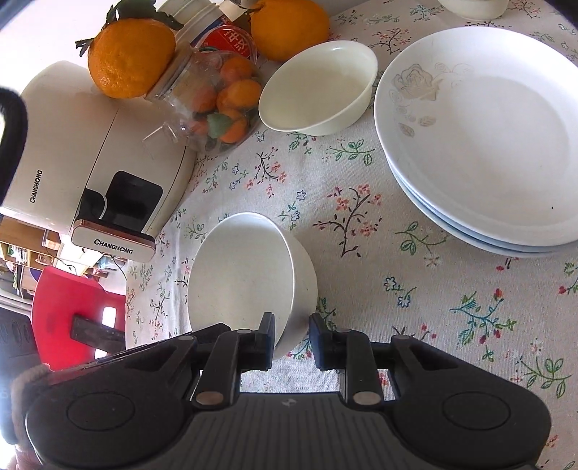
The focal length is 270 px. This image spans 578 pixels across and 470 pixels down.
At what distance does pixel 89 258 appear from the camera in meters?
1.042

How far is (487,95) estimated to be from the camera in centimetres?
12.5

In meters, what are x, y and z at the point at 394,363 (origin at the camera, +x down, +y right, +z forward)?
(0.036, 0.035, 0.079)

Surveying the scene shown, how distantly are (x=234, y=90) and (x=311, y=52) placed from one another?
0.097m

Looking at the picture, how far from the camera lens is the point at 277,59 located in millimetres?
269

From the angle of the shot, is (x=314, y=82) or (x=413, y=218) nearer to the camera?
(x=413, y=218)

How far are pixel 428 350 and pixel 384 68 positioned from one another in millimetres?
250

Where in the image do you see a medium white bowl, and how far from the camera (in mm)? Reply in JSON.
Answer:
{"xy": [318, 87], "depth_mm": 232}

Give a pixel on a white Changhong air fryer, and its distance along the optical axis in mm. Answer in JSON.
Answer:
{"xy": [87, 156], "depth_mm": 233}

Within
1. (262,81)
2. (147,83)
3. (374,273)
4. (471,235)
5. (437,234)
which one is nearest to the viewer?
(471,235)

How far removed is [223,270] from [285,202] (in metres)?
0.081

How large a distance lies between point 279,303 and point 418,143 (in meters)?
0.141

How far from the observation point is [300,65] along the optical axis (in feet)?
0.709

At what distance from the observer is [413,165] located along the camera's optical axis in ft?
0.430

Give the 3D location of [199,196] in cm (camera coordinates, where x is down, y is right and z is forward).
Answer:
(-7.2, -11.1, 31.2)

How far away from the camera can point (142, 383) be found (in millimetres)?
56

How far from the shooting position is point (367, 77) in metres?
0.186

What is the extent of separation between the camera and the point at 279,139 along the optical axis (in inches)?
10.02
